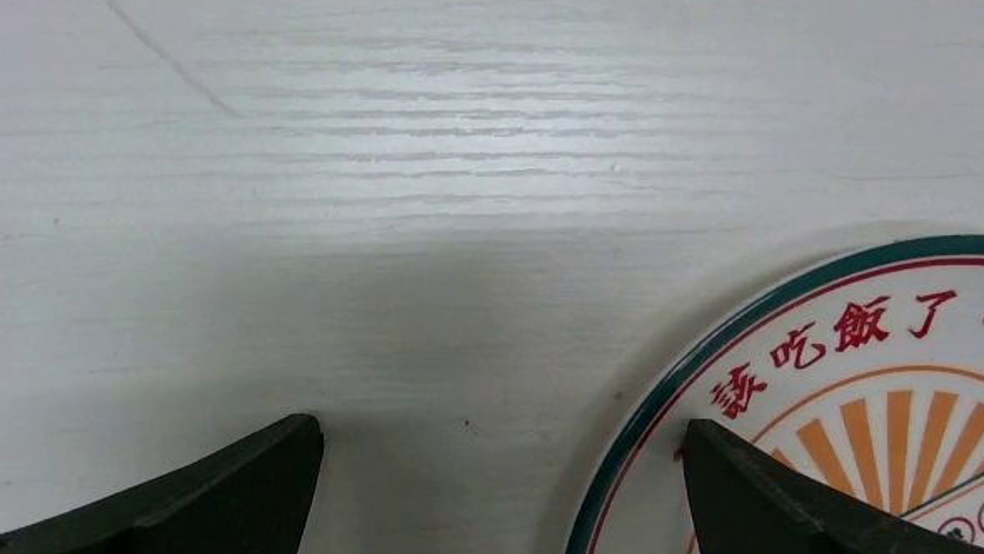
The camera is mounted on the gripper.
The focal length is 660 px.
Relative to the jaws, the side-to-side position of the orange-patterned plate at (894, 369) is 9.6cm to the right.
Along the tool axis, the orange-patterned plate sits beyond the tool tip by 1.7cm.
